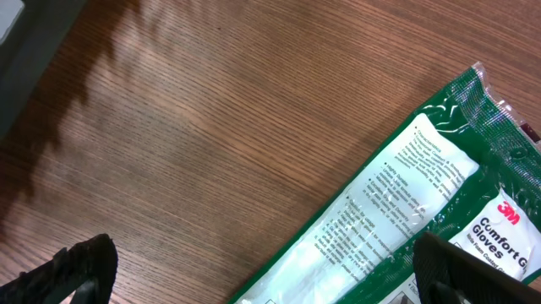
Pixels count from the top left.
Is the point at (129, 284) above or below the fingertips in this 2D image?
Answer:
below
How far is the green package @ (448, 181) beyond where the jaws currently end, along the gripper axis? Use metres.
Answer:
about 0.081m
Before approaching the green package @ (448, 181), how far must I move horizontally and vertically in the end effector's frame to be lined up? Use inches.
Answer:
4.6in right, then 0.9in down
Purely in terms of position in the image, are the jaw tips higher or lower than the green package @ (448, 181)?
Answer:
lower
